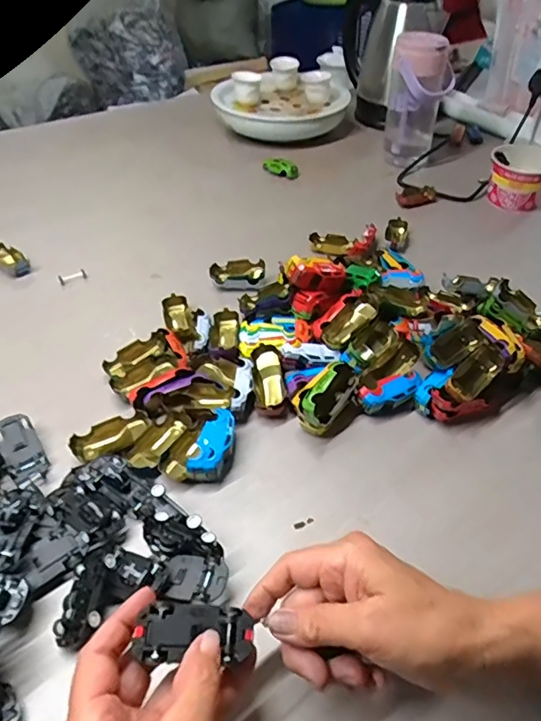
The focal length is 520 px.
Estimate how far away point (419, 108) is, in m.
0.77
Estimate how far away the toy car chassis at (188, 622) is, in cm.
28.8
